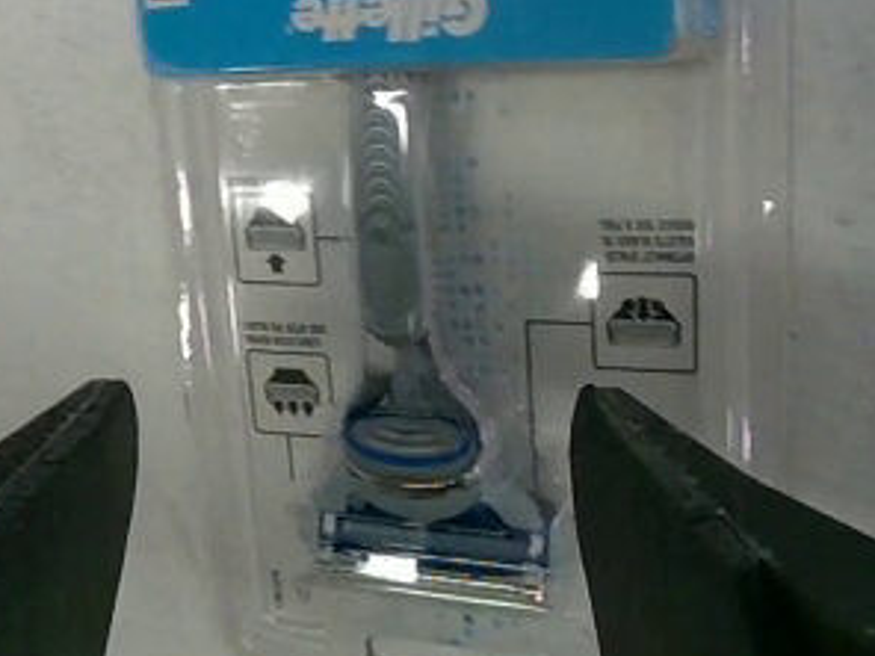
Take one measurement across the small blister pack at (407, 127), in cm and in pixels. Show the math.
Physical span ≈ 10.3 cm
Edges: (164, 129), (785, 124)
Span in pixels = √((785 - 164)² + (129 - 124)²) = 621 px
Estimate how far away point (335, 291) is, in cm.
20.1
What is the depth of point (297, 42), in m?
0.165
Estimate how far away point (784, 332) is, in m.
0.175
